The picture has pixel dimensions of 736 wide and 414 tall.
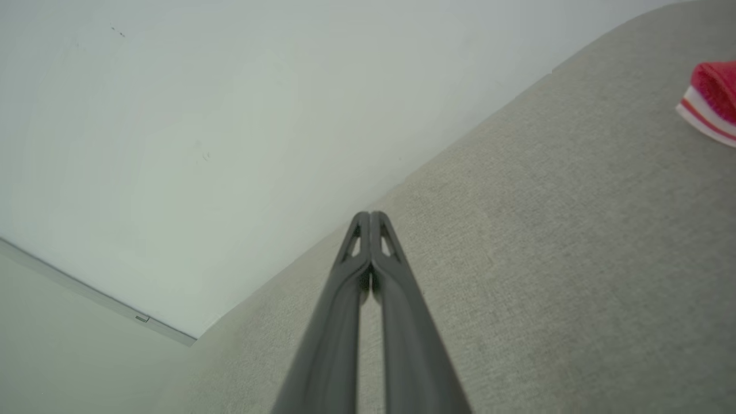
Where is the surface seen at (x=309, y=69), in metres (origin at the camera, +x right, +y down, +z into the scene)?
(-0.104, -0.248, 0.515)

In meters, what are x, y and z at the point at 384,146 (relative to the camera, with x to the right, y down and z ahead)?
(0.038, -0.120, 0.589)

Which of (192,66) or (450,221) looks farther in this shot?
(192,66)

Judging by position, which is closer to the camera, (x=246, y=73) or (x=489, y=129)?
(x=489, y=129)

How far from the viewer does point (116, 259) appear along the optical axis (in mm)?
763

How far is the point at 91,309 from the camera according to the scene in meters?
0.829

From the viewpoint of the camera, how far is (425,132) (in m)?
0.573

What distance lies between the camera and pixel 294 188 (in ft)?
2.102

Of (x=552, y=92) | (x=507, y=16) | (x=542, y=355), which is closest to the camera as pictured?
(x=542, y=355)

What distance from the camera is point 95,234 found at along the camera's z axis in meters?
0.722

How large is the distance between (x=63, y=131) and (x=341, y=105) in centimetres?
60.9

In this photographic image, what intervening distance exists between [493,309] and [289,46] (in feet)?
1.694

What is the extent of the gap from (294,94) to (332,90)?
0.073 metres

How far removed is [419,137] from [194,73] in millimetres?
448

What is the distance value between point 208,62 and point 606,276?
0.633 meters

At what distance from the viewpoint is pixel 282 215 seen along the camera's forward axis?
0.680 meters

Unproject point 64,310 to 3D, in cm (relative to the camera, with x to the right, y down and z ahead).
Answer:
(-90.1, 31.9, 79.7)

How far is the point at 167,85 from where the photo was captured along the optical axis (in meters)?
0.533

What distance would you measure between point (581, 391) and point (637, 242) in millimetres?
91

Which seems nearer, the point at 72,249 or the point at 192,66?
the point at 192,66

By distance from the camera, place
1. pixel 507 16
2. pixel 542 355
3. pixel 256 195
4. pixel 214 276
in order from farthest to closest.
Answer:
pixel 214 276 → pixel 256 195 → pixel 507 16 → pixel 542 355

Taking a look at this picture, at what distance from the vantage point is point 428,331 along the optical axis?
0.064 m

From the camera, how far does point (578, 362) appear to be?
144mm
